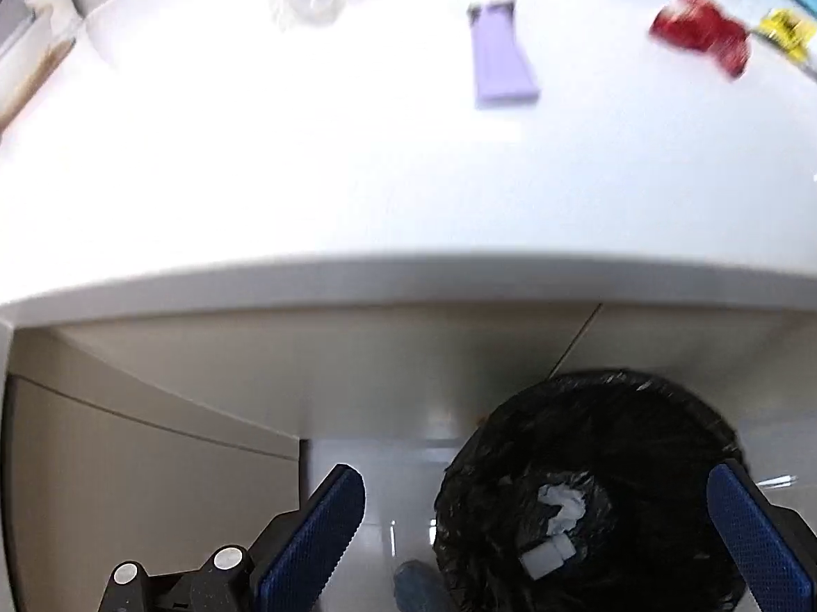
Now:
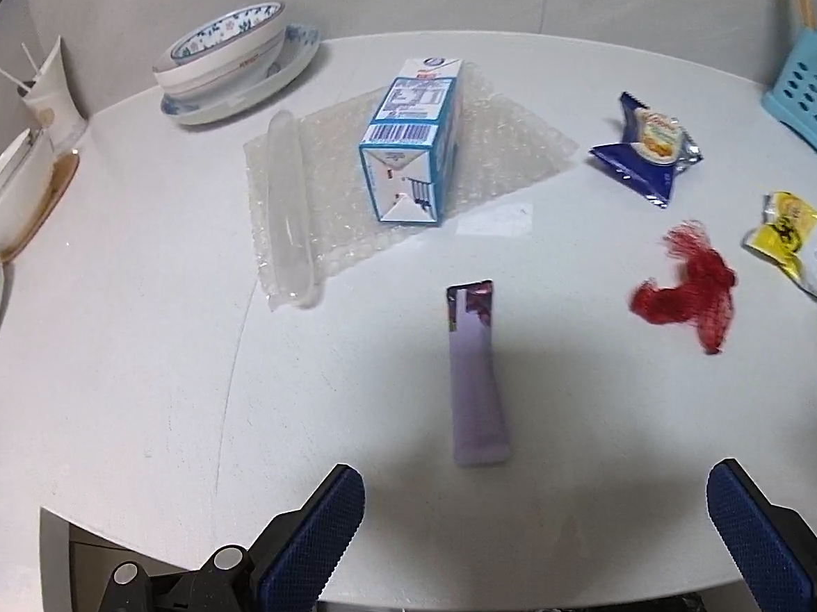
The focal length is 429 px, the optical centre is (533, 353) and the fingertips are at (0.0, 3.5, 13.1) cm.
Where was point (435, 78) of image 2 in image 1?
out of view
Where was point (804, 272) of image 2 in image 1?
[810, 58]
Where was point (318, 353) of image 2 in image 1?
[337, 60]
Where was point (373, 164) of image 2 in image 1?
out of view
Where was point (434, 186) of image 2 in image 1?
out of view
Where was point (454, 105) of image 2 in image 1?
out of view
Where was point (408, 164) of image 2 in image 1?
out of view
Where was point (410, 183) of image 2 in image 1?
out of view
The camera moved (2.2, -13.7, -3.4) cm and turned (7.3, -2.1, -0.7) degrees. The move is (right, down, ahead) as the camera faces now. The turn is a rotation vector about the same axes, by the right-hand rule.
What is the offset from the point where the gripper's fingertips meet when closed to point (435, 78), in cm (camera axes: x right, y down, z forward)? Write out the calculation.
Match in image 1: out of view, so can't triangulate
Estimated depth ~ 22.6 cm
Right of the camera ~ -6.2 cm
Down from the camera ~ -17.4 cm
Offset = (right, down, depth) - fingertips = (-6.2, -17.4, 22.6) - (0.0, 3.5, 13.1) = (-6.2, -20.9, 9.5) cm
If I closed now, would that point be between the fingertips? no
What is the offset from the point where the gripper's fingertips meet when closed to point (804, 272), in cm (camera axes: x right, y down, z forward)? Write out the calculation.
Match in image 1: (810, 58)
Lens distortion: too large to triangulate
Estimated depth ~ 27.2 cm
Right of the camera ~ 20.3 cm
Down from the camera ~ -6.1 cm
Offset = (right, down, depth) - fingertips = (20.3, -6.1, 27.2) - (0.0, 3.5, 13.1) = (20.3, -9.6, 14.1) cm
If I closed now, would that point be between the fingertips? no
